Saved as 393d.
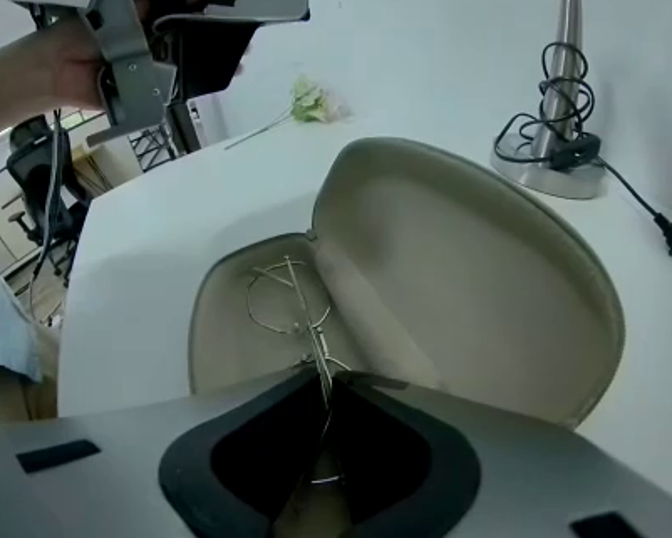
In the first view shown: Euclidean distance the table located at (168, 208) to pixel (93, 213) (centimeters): 22.0
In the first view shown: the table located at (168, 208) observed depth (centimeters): 30.7
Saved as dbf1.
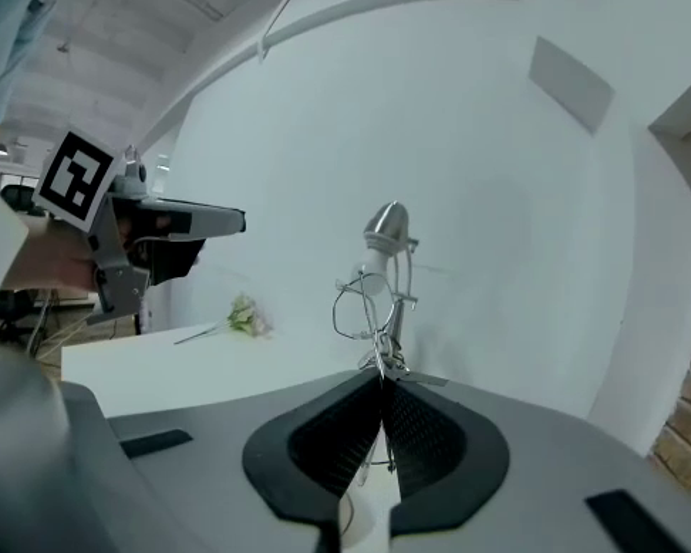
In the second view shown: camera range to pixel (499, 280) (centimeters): 38.6
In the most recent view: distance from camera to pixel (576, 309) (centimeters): 29.2
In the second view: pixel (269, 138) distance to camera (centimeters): 73.8
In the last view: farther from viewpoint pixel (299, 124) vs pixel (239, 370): pixel (299, 124)
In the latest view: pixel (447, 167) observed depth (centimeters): 43.2
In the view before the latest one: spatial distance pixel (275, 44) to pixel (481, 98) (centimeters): 60.8
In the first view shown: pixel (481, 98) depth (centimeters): 31.7
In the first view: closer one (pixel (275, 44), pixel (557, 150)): pixel (557, 150)
